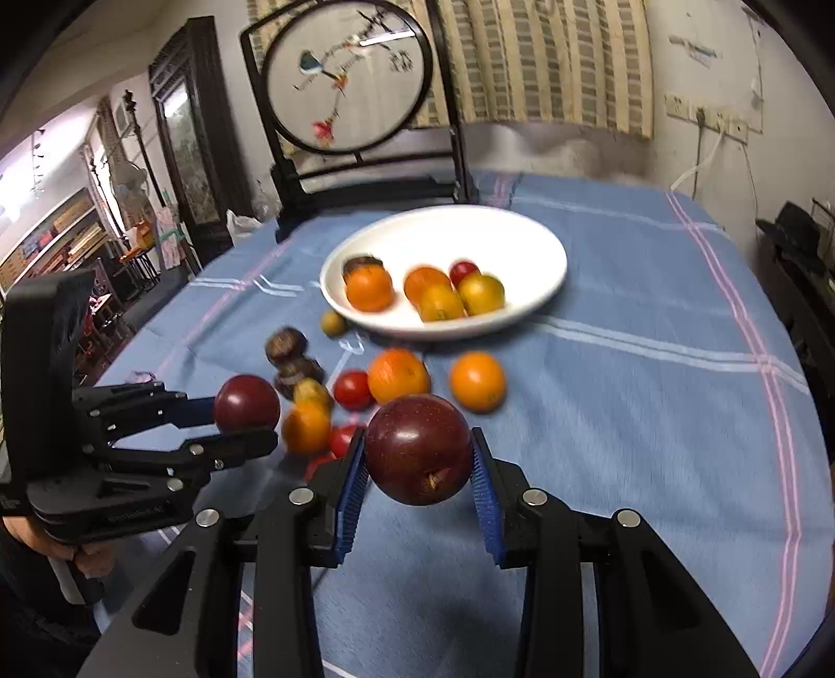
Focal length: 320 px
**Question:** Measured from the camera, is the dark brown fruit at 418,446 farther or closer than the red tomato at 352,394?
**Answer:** closer

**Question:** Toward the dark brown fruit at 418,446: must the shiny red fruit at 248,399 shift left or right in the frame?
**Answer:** right

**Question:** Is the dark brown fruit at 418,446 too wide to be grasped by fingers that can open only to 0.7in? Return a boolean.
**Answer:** true

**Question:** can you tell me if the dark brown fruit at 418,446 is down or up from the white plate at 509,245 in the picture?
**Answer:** down

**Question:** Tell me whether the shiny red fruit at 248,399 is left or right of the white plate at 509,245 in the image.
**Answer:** left

